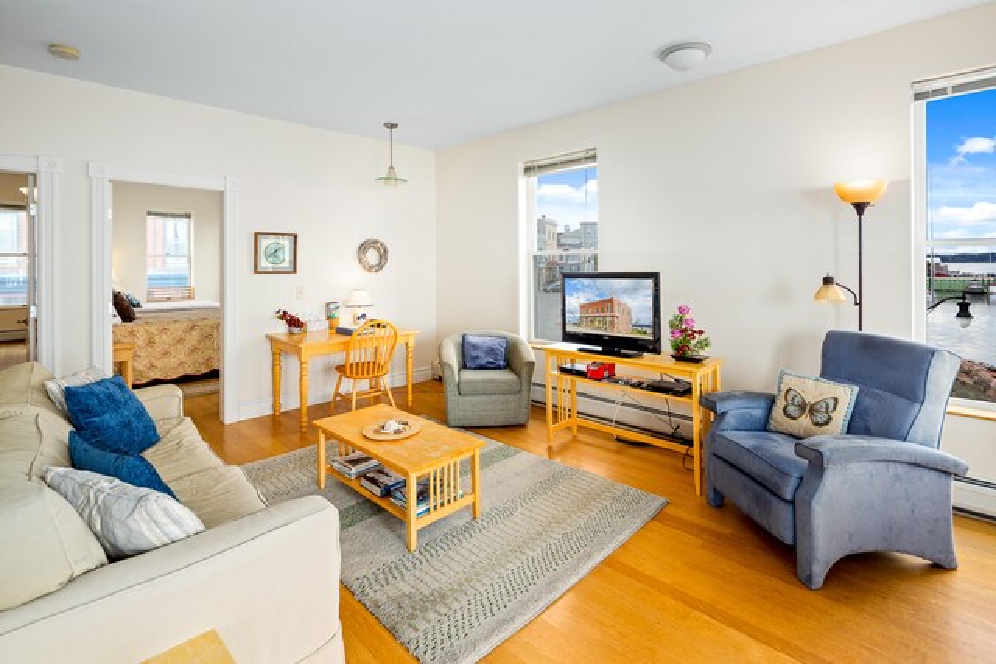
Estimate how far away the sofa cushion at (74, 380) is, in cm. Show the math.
Edge pixels: (55, 406), (100, 369)
True span ≈ 29.3 cm
Span in pixels = √((100 − 55)² + (406 − 369)²) = 58 px
Focal length ≈ 510 px
Distance = focal length × true span / span in pixels = 510 × 29.3 / 58 = 257.6 cm
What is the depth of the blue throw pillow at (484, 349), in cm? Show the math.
Edge pixels: (460, 351), (507, 351)
True span ≈ 40.2 cm
Span in pixels = 507 − 460 = 47 px
Distance = focal length × true span / span in pixels = 510 × 40.2 / 47 = 436.2 cm
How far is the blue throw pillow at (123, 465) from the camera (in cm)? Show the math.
Edge pixels: (69, 458), (177, 497)
True span ≈ 37.4 cm
Span in pixels = √((177 − 69)² + (497 − 458)²) = 115 px
Distance = focal length × true span / span in pixels = 510 × 37.4 / 115 = 165.9 cm
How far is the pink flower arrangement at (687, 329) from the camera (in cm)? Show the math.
Edge pixels: (686, 305), (686, 358)
True span ≈ 33.7 cm
Span in pixels = 358 − 305 = 53 px
Distance = focal length × true span / span in pixels = 510 × 33.7 / 53 = 324.3 cm
